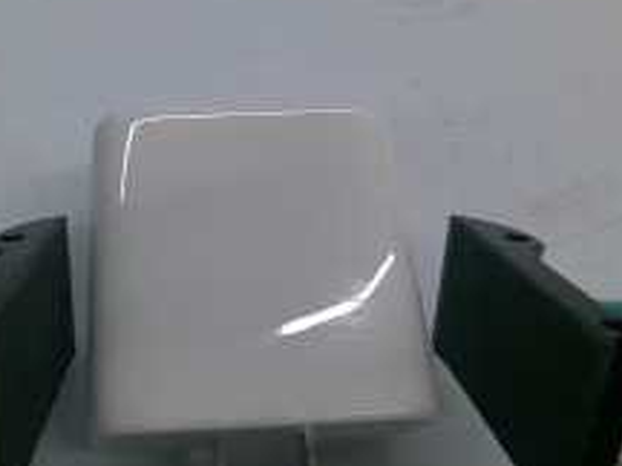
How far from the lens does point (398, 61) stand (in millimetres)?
143

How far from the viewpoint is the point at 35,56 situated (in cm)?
12.7

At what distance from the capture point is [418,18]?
149 mm

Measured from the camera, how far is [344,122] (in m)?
0.088

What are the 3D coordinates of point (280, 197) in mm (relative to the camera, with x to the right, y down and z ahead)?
(-4, -5, 83)

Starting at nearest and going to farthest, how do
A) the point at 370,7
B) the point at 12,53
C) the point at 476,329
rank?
the point at 476,329
the point at 12,53
the point at 370,7

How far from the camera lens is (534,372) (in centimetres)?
7.8

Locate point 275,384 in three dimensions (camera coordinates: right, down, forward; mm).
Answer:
(-4, 18, 73)

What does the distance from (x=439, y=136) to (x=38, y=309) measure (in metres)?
0.091

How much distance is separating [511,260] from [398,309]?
0.016 meters

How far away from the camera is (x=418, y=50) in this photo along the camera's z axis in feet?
0.476

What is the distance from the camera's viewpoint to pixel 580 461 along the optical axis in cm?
7.2

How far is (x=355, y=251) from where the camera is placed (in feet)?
0.267

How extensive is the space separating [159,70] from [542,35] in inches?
3.40

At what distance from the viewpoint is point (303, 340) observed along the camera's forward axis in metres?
0.076

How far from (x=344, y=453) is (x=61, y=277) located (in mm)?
55

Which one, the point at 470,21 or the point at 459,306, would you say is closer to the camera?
the point at 459,306

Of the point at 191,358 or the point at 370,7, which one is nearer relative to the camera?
the point at 191,358

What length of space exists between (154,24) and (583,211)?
97mm

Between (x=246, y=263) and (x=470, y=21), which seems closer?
(x=246, y=263)

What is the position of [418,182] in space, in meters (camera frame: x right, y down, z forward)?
(0.021, -0.010, 0.131)

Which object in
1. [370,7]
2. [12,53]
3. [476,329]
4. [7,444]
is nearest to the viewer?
[7,444]

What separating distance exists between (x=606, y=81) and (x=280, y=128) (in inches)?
3.71
